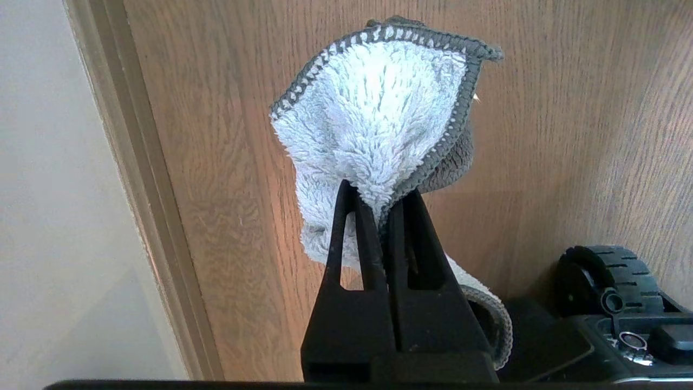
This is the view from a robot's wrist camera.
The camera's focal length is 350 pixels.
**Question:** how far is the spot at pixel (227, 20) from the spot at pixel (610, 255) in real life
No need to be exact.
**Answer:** 22 inches

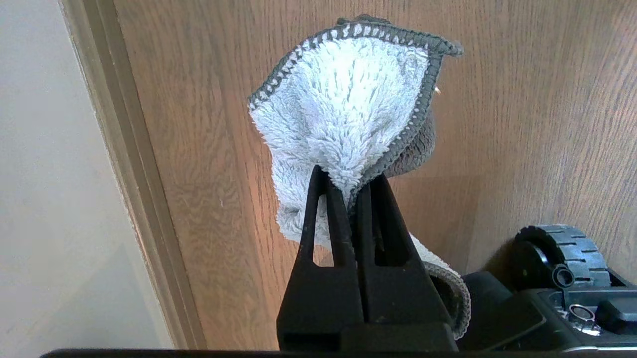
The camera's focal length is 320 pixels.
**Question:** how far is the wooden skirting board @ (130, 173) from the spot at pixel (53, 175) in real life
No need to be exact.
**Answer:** 4 inches

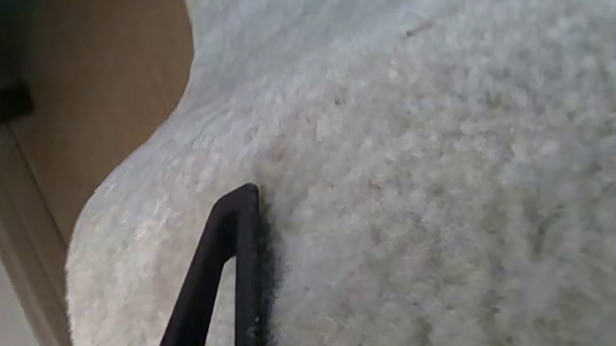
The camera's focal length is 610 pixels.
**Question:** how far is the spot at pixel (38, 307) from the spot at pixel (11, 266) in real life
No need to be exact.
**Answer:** 2 inches

